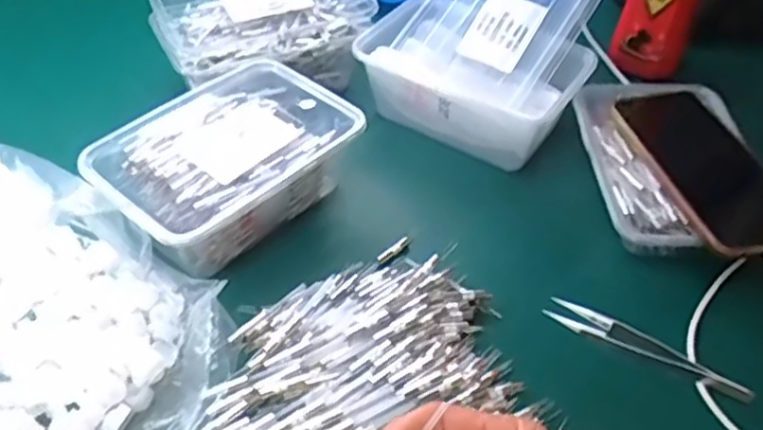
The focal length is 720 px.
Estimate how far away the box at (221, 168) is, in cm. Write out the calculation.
Endpoints: (154, 248), (356, 106)
Physical size ≈ 17.3 cm
Apparent size = √((356 - 154)² + (248 - 106)²) = 247 px
Depth = focal length · physical size / apparent size = 720 · 17.3 / 247 = 50.4 cm
